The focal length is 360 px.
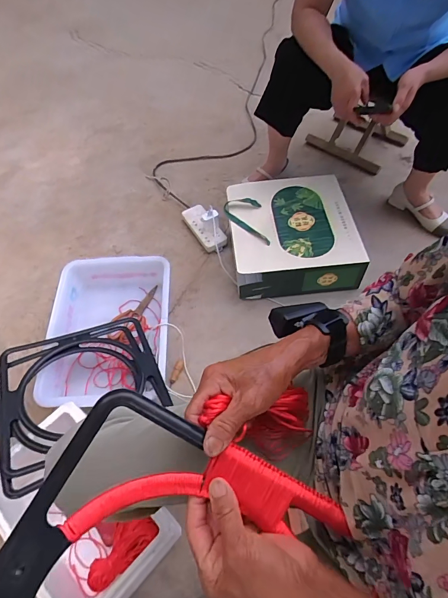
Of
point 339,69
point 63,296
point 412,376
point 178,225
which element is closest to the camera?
point 412,376

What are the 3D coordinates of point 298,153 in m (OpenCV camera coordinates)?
(0.294, -0.571, 1.425)

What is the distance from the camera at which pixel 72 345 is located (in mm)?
905

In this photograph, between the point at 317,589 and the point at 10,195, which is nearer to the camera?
the point at 317,589

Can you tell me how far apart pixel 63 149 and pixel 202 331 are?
105.7 centimetres

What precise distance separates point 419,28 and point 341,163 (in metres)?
0.503

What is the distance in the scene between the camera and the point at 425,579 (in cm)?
26.6

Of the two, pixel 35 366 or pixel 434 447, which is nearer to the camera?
pixel 434 447

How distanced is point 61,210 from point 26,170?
0.269 metres

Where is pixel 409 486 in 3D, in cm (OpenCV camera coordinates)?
(14.6, 14.7, 28.6)

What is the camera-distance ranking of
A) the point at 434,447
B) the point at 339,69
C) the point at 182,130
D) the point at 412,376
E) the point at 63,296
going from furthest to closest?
1. the point at 182,130
2. the point at 63,296
3. the point at 339,69
4. the point at 412,376
5. the point at 434,447

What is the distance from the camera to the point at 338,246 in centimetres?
100.6

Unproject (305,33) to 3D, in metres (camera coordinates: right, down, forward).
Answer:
(0.192, -0.625, 0.855)

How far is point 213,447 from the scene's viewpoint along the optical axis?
0.334 meters

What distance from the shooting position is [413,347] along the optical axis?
0.306 m

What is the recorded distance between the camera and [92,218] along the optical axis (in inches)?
50.36

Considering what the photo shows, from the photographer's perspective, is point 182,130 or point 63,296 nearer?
point 63,296

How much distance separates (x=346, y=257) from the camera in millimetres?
975

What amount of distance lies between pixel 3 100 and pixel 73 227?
767mm

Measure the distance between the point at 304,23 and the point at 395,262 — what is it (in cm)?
69.6

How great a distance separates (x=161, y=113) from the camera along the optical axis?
1.668 meters

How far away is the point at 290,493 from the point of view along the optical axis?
346mm

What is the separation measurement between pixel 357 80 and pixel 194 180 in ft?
2.315
